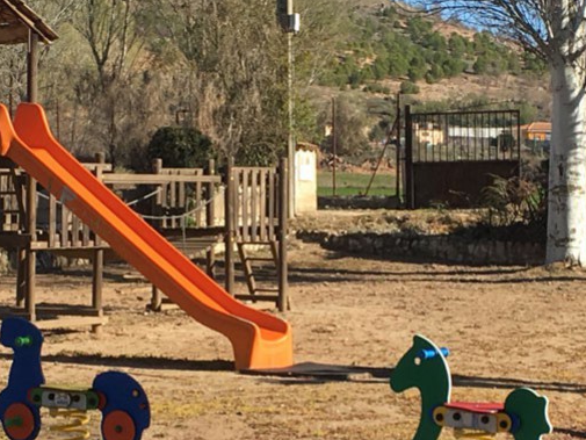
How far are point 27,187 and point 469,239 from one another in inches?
463

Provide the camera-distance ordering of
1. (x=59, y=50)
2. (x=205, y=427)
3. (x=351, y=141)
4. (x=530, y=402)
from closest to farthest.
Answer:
(x=530, y=402)
(x=205, y=427)
(x=59, y=50)
(x=351, y=141)

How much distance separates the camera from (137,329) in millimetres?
14497

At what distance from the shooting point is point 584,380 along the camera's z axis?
10945mm

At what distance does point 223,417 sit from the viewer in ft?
30.4

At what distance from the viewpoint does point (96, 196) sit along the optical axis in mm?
13428

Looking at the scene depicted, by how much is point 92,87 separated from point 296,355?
92.3 ft

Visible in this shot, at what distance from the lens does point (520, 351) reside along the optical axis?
1257 centimetres

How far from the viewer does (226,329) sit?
38.6ft

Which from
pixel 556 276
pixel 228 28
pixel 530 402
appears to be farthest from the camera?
pixel 228 28

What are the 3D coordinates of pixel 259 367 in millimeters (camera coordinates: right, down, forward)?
(-283, 1240, 11478)

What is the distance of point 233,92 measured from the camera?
3017 centimetres

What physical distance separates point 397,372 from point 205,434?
7.54 ft

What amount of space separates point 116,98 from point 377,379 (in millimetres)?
25708

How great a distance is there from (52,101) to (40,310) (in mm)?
25072

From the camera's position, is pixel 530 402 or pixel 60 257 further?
pixel 60 257

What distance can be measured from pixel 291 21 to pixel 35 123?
1177 centimetres

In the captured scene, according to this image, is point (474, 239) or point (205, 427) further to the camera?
point (474, 239)

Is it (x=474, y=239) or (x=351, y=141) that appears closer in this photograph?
(x=474, y=239)

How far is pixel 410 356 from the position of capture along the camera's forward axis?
6.64 metres

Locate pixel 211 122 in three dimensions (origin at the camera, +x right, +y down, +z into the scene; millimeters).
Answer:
(-1771, -2118, 29929)

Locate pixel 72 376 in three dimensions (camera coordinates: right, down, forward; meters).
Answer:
(-1.79, 1.27, 11.00)

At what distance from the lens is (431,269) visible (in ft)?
72.1
